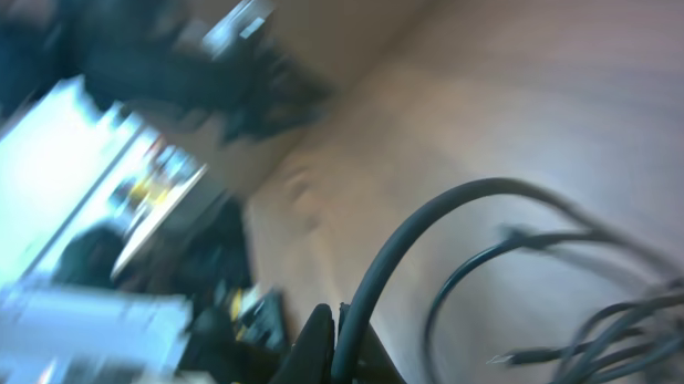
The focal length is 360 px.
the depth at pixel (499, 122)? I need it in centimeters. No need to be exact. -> Looks like 48 centimeters.
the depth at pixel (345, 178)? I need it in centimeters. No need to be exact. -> Looks like 67 centimeters.
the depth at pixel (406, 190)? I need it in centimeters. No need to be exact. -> Looks like 53 centimeters.
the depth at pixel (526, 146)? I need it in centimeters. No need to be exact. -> Looks like 43 centimeters.
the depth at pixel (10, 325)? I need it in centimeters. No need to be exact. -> Looks like 31 centimeters.
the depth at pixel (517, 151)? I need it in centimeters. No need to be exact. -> Looks like 43 centimeters.
